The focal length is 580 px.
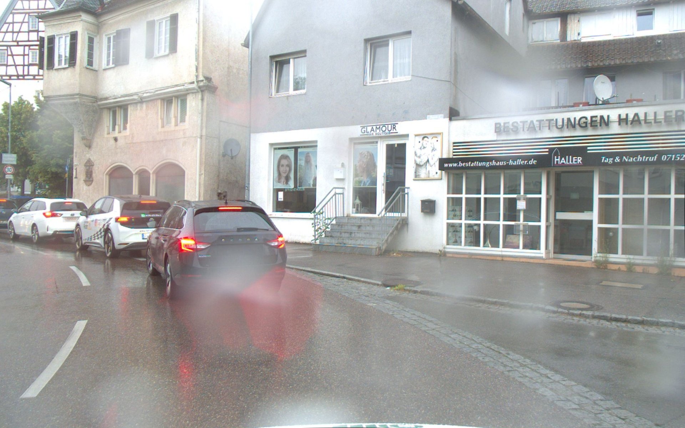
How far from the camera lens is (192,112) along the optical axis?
22515 millimetres

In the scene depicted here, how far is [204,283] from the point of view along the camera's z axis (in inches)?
324

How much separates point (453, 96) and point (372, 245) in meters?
4.66

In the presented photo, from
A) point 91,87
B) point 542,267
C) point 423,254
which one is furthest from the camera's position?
point 91,87

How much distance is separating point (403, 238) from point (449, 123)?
3.44 metres

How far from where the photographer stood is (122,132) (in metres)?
25.8

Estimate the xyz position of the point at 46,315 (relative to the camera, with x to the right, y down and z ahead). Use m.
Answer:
(-4.10, 1.35, 7.82)

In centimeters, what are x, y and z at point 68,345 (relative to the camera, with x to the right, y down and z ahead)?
(-303, 139, 624)

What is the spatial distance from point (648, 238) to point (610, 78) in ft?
36.7

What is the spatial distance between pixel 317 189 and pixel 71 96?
13.8m

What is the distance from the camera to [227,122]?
2310 centimetres

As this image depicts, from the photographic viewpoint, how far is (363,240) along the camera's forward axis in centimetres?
1608

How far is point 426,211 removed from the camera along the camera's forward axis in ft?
53.9

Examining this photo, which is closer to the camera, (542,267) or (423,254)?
(542,267)

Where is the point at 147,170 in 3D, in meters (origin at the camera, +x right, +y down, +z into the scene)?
(-8.55, -1.62, 24.51)

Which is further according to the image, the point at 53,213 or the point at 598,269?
the point at 53,213

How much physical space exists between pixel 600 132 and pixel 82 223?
14.2 metres

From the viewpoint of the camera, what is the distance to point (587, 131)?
46.8 ft

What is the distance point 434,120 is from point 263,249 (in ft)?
30.5

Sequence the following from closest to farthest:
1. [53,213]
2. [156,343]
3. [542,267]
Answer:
[156,343] → [542,267] → [53,213]

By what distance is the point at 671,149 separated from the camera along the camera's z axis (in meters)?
13.1

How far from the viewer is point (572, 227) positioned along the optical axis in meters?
19.0

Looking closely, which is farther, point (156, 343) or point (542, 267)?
point (542, 267)
